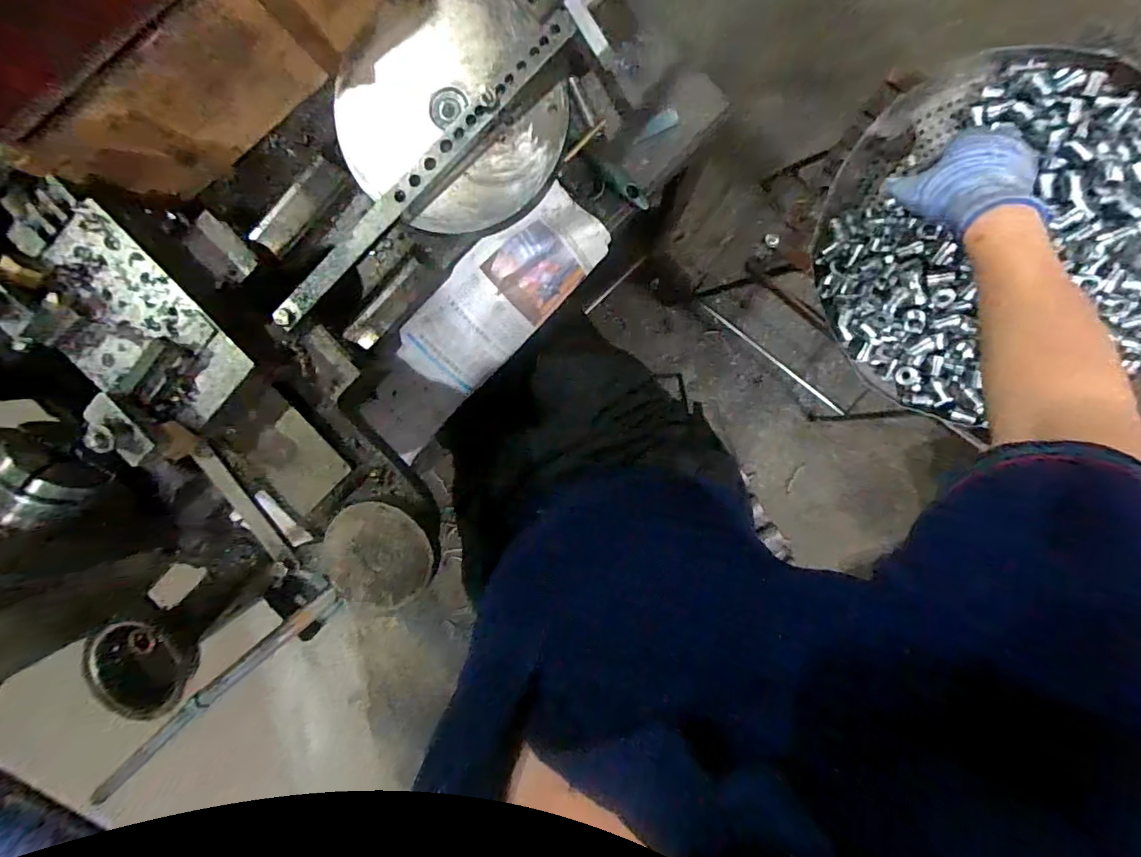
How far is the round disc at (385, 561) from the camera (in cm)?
43.8
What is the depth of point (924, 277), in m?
0.474
